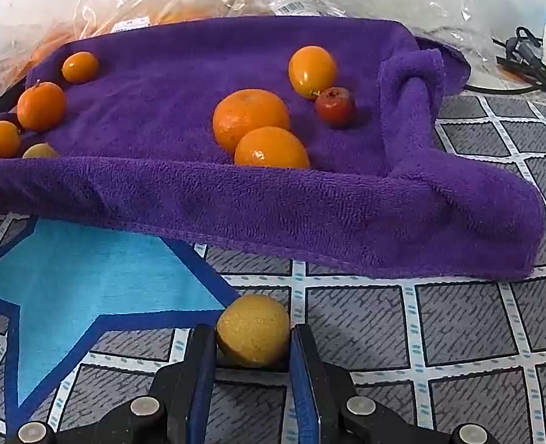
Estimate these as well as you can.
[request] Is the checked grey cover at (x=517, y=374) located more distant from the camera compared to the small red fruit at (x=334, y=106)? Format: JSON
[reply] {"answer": false}
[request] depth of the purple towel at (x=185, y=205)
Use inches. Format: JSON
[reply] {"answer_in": 5.7}
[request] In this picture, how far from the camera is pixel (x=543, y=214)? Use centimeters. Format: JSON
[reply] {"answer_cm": 12.2}
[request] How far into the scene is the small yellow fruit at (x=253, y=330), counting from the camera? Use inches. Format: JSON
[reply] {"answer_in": 4.3}
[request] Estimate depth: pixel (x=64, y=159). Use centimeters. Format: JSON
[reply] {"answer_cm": 15.4}
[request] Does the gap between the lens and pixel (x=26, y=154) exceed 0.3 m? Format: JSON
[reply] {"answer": false}
